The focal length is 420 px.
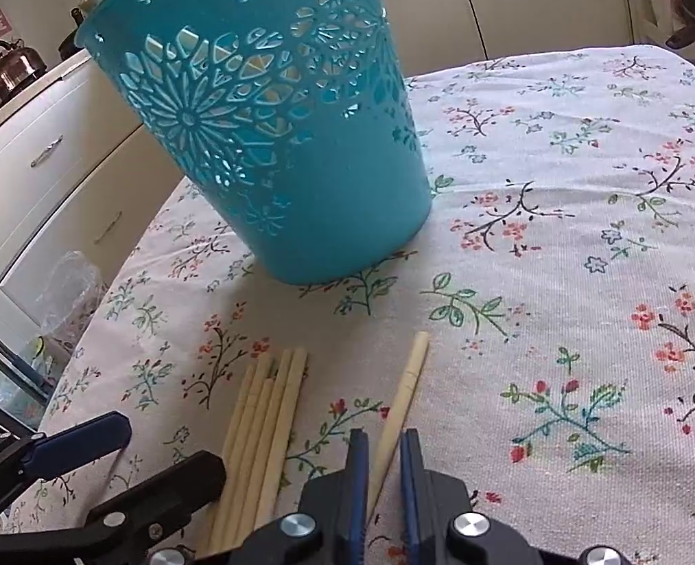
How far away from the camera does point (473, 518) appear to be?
7.2 centimetres

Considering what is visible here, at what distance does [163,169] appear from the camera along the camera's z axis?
1392 mm

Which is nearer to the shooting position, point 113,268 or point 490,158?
point 490,158

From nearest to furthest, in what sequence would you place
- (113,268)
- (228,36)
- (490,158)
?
(228,36) → (490,158) → (113,268)

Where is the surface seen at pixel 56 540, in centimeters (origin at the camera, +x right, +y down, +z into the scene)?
(-8.0, 6.3, 7.6)

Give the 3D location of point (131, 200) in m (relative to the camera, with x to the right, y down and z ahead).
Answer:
(-0.725, -0.292, 1.270)

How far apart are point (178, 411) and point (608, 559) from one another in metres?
0.182

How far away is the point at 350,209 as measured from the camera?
17.6 cm

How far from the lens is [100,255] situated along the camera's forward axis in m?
1.156

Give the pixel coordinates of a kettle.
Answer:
(12, 64)

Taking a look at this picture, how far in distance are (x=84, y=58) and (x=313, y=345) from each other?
57.34 inches

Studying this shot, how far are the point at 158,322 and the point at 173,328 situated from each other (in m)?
0.021

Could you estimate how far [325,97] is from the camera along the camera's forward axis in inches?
5.65

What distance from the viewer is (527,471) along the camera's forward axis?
10.3 cm

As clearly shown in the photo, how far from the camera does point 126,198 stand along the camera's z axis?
1251 mm

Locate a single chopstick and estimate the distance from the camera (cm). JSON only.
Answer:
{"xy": [409, 383], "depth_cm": 14.3}

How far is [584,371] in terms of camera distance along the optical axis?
117 mm

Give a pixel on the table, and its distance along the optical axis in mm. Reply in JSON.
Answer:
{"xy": [693, 225], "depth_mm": 134}

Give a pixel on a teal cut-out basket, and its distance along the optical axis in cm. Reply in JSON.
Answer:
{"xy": [276, 122], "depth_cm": 14.3}

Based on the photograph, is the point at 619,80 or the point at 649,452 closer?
the point at 649,452

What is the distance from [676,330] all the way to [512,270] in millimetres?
69
